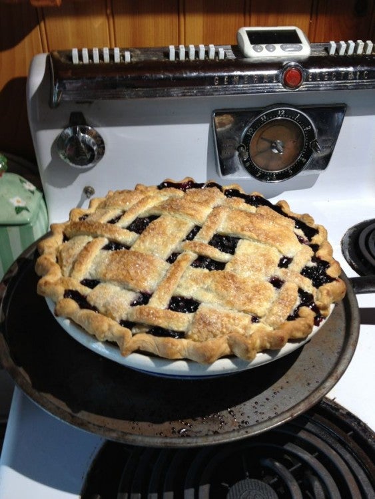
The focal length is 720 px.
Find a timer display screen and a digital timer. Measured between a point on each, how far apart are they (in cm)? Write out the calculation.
Timer display screen: pixel (273, 36), depth: about 76.0 cm
Digital timer: pixel (273, 42), depth: about 75.7 cm
Difference across the image: about 0.7 cm
Depth difference = 76.0 - 75.7 = 0.3 cm
Straight-line distance = sqrt(difference across the image^2 + depth difference^2) = sqrt(0.7^2 + 0.3^2) = 0.8 cm
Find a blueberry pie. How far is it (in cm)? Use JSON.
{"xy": [190, 271], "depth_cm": 64.0}
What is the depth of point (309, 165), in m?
0.819
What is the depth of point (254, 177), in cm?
81.1
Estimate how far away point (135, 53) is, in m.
0.748
